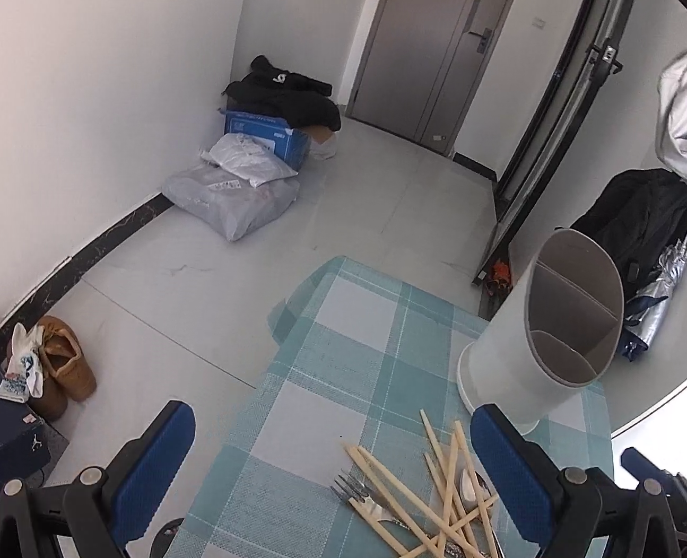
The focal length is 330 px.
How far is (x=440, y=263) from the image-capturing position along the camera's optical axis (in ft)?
4.06

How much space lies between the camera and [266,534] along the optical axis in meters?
0.17

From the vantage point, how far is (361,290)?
36.6cm

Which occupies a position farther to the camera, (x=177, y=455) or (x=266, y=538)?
(x=266, y=538)

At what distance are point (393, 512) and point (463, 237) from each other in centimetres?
140.2

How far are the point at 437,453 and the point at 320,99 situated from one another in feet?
4.33

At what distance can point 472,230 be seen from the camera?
60.27 inches

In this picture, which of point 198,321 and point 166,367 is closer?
point 166,367

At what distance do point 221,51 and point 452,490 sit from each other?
1.29 m

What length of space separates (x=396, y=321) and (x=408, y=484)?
0.569 feet

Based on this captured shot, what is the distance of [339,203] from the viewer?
1344 mm

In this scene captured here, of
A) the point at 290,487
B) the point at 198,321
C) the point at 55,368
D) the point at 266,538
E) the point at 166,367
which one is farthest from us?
the point at 198,321

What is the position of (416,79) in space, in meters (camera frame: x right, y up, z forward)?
(0.543, 1.486, 2.059)

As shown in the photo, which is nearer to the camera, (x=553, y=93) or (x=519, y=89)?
(x=553, y=93)

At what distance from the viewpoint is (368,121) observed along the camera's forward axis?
2.39 m

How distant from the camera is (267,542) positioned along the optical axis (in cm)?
16.2

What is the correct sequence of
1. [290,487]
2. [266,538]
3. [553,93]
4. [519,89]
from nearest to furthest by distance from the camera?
[266,538]
[290,487]
[553,93]
[519,89]

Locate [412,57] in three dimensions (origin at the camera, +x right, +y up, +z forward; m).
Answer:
(0.512, 1.632, 1.956)

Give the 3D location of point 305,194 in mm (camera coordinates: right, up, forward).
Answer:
(-153, 354, 1327)

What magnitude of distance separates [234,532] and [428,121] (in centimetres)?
258.9

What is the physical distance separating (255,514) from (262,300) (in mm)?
724

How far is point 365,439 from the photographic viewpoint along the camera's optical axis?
24.1 cm

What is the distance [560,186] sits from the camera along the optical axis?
984 mm
